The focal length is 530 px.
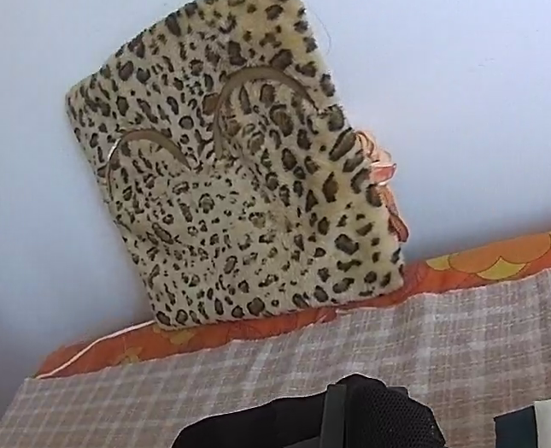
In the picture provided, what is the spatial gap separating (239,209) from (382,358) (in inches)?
9.43

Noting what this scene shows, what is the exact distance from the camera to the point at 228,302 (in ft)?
2.069

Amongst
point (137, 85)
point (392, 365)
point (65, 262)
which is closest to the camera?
point (392, 365)

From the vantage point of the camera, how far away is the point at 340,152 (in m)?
0.507

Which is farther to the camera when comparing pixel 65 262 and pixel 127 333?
pixel 65 262

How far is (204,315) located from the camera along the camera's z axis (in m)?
0.657

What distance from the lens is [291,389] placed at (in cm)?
48.2

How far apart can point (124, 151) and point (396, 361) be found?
41.9 cm

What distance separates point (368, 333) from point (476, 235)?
20.9cm

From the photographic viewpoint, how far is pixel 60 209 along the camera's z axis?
814 mm

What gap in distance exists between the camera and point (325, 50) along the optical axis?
0.547 m

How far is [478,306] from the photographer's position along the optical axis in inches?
17.44

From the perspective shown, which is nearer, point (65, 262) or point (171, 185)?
point (171, 185)

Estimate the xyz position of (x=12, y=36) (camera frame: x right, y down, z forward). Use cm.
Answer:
(-38.5, -27.0, 65.8)

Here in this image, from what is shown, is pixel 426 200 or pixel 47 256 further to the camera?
pixel 47 256

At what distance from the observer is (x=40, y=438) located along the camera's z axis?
661mm

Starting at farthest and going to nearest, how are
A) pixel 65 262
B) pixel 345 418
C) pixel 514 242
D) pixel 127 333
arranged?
pixel 65 262, pixel 127 333, pixel 514 242, pixel 345 418

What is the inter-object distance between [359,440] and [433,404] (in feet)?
1.059

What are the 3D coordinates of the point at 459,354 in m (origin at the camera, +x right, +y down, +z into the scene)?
(0.151, 0.108, 0.410)

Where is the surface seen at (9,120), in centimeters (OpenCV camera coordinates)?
(-42.1, -16.6, 74.5)

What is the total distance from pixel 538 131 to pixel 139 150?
0.465m

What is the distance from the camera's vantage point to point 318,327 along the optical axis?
1.761 feet

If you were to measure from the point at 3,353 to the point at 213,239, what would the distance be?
2.948 ft
